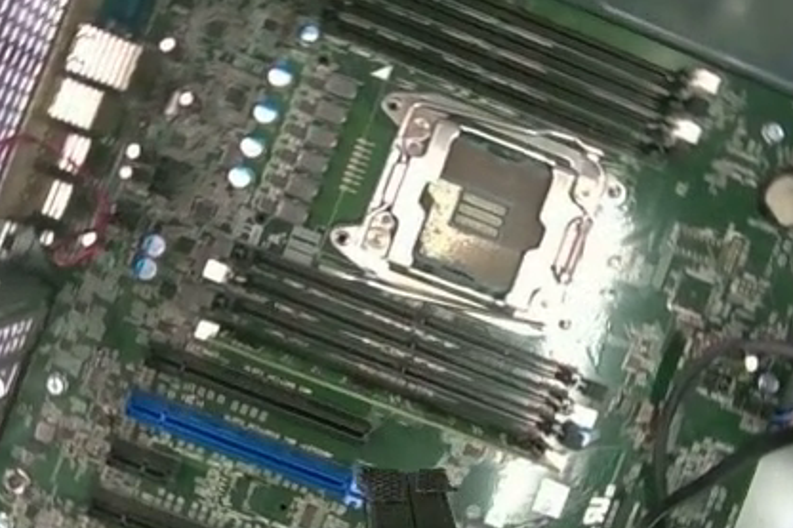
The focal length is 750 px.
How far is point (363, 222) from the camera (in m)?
0.296
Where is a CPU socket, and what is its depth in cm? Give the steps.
Pixel: (475, 223)
Opposite edges: (380, 181), (583, 248)
Span in pixels = √((583 − 380)² + (248 − 181)²) = 214 px
Physical span ≈ 8.5 cm
Distance from the camera = focal length × physical span ÷ span in pixels = 750 × 8.5 ÷ 214 = 29.8 cm
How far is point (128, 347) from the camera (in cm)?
29.4
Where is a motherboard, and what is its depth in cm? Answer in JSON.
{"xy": [437, 218], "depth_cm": 29.6}
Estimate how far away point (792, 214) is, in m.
0.299
